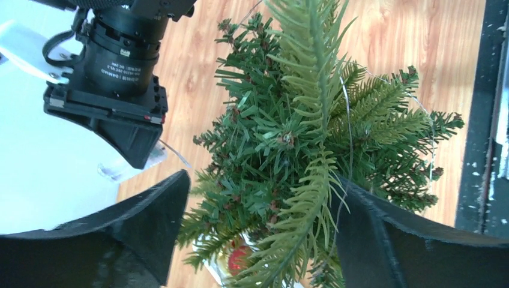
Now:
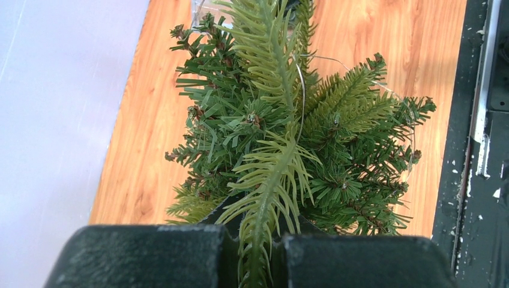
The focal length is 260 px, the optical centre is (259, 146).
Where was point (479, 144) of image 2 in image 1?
[501, 146]
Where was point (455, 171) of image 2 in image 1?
[476, 173]
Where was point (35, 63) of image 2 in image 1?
hidden
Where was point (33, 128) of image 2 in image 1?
[56, 138]
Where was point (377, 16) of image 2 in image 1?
[391, 16]
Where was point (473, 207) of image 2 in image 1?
[497, 211]
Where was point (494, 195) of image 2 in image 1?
out of view
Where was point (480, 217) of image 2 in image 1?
[504, 221]
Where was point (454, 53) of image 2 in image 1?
[474, 51]
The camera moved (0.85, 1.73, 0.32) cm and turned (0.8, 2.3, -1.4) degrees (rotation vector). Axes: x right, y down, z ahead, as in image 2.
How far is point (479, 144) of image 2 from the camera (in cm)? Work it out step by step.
In image 1: (501, 146)
Lens distortion: small
With the camera's turn undone = (501, 146) rotated by (-0.8, -2.3, 1.4) degrees = (482, 155)
Parallax in y = 155 - 144 = 11 px
Pixels from centre = 155 - 146 = 9 px
Depth = (focal length × move down - pixels from centre × move ahead) / parallax = (260 × 1.73 - 9 × 0.32) / 11 = (449.8 - 2.88) / 11 = 446.92 / 11 = 40.6 cm
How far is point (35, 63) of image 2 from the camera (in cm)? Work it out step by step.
In image 1: hidden, so can't triangulate
Estimated depth ≈ 47.5 cm
